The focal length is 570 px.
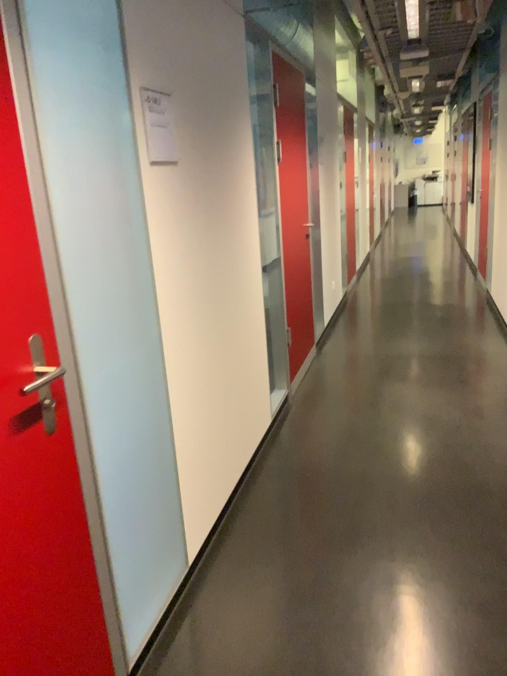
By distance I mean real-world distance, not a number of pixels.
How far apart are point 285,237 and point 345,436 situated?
1392 mm

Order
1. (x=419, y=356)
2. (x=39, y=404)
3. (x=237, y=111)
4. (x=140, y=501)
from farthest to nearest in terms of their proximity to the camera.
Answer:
(x=419, y=356) → (x=237, y=111) → (x=140, y=501) → (x=39, y=404)

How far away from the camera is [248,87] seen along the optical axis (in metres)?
3.00

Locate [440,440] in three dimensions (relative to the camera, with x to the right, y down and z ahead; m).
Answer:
(1.00, 0.58, 2.99)

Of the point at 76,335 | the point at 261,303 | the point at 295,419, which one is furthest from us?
the point at 295,419

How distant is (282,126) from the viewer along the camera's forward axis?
3.71m

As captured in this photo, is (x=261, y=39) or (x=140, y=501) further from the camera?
(x=261, y=39)

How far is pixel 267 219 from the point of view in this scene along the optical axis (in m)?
3.43

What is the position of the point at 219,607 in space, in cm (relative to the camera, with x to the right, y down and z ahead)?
(-11, 96, 195)

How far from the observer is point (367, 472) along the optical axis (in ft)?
8.97

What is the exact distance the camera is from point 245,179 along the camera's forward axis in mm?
2740

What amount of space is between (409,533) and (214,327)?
44.9 inches

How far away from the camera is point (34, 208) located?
1229 millimetres

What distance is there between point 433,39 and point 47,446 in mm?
4281

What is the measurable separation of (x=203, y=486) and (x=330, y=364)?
2.29 meters

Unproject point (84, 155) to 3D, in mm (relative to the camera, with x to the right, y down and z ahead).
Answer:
(-418, -435, 1408)

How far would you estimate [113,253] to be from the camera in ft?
5.16

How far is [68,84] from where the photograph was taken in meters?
1.33

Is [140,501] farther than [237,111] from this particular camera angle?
No

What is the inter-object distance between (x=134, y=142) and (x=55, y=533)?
1.10 m

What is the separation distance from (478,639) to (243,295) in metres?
1.67

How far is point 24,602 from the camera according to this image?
1209 mm
